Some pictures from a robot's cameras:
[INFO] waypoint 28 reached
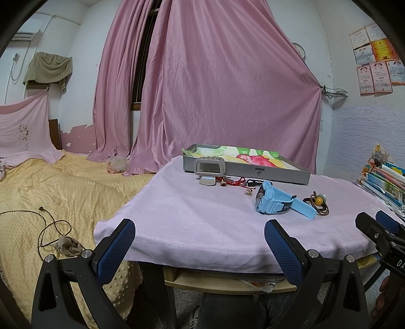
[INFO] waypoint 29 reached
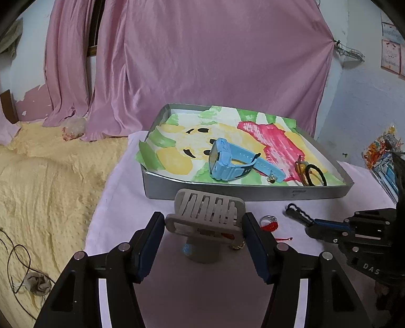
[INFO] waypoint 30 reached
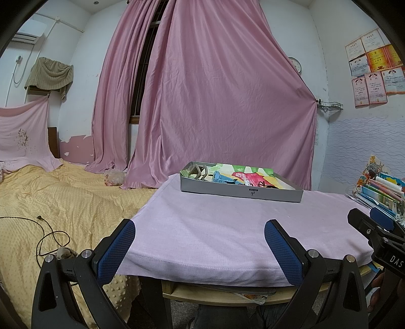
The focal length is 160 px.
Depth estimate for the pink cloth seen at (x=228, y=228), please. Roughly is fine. 10 inches
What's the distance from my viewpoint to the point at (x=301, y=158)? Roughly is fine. 46 inches
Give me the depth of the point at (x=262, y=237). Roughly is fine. 9 inches
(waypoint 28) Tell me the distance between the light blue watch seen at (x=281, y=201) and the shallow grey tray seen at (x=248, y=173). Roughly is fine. 6 inches
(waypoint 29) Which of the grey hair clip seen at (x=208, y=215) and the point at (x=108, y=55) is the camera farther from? the point at (x=108, y=55)
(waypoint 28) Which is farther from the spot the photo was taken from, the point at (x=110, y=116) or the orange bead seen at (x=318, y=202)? the point at (x=110, y=116)
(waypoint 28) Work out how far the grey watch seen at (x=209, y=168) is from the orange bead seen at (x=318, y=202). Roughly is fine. 10 inches
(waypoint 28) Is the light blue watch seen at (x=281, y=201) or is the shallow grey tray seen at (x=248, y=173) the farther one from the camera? the shallow grey tray
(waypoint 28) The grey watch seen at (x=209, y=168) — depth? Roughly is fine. 12 inches
